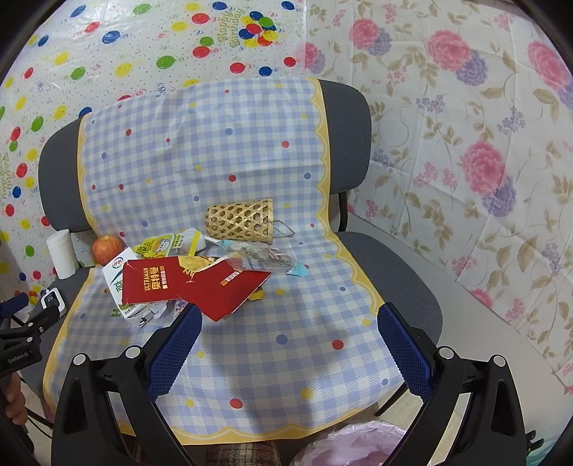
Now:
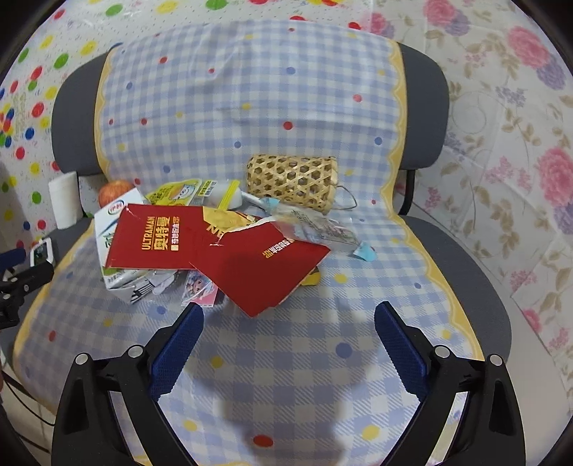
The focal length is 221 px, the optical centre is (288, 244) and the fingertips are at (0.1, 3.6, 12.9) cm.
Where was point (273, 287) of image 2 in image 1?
[228, 303]
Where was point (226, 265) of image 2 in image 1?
[198, 294]
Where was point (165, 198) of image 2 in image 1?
[150, 250]
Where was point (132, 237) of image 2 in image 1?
[136, 283]
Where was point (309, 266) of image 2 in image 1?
[253, 287]
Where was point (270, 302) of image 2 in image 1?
[226, 312]
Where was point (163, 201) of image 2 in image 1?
[149, 253]
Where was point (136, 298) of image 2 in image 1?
[143, 323]
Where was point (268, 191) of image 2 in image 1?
[223, 233]
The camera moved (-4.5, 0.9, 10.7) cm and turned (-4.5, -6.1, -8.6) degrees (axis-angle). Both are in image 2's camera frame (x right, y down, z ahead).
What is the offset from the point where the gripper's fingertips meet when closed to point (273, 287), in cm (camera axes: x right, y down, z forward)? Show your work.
Match in image 1: (228, 303)
Lens distortion: too large to triangulate
Depth by eye ≈ 17.3 cm
Right of the camera ≈ -1.3 cm
Down from the camera ≈ 3.5 cm
From the fingertips = (right, down, depth) − fingertips = (-1.3, 3.5, 17.3) − (0.1, 3.6, 12.9) = (-1.4, -0.1, 4.4) cm
Between the fingers? no
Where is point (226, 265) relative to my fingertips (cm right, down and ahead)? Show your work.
Match in image 1: (198, 294)
Lens distortion: small
Without the rotation = (198, 294) rotated by (4.5, 6.1, 8.6) degrees = (220, 263)
Parallax in x = 220 − 226 = -6 px, too small to triangulate
Depth by eye ≈ 17.1 cm
Right of the camera ≈ -5.0 cm
Down from the camera ≈ 1.7 cm
From the fingertips = (right, down, depth) − fingertips = (-5.0, 1.7, 17.1) − (0.1, 3.6, 12.9) = (-5.1, -1.9, 4.2) cm
Between the fingers? no
